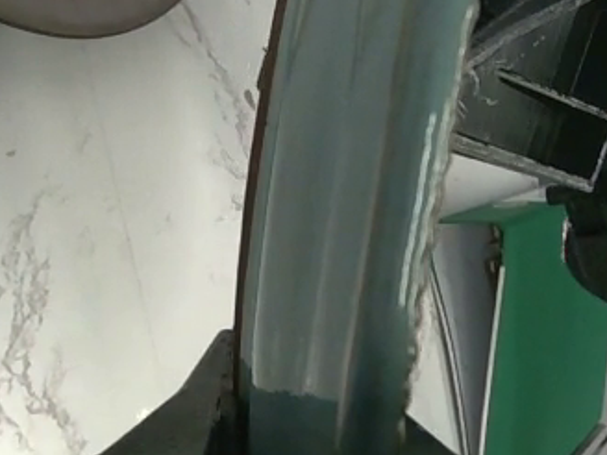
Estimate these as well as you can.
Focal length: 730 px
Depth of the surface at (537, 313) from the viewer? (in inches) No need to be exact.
24 in
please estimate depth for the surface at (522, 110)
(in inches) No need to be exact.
9 in
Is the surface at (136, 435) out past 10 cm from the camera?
Nope
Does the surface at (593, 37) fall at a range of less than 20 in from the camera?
Yep
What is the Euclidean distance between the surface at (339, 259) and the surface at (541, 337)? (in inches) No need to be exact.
24 in
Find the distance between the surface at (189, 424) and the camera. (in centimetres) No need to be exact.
9 cm
